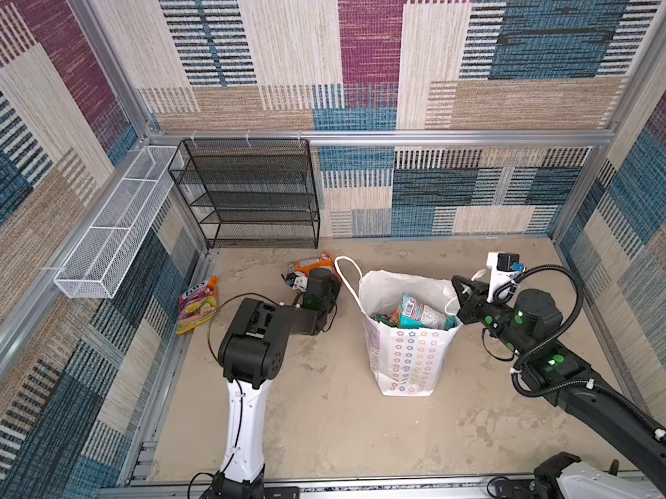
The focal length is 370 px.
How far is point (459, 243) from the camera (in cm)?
123.7
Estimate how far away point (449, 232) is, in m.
1.28
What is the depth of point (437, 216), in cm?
123.3
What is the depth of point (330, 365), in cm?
95.1
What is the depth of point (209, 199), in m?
1.10
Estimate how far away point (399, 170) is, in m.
1.09
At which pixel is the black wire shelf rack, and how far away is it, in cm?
(242, 193), 113.2 cm
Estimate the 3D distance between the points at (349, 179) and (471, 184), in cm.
37.8
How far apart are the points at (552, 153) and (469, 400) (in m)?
0.73
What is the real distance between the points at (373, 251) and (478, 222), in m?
0.38
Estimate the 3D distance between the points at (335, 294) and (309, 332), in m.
0.22
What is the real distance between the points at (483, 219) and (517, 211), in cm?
11.1
